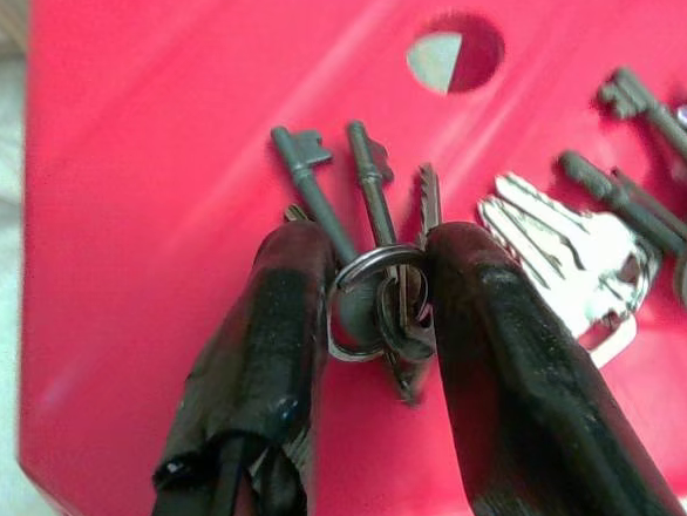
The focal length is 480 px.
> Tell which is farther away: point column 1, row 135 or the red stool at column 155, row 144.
point column 1, row 135
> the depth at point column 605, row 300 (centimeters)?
11.1 centimeters
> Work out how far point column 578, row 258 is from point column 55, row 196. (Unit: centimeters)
13.2 centimeters
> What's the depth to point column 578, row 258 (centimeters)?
11.4 centimeters
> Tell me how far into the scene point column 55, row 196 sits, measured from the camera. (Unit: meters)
0.123 meters
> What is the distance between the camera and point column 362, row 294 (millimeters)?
119 millimeters
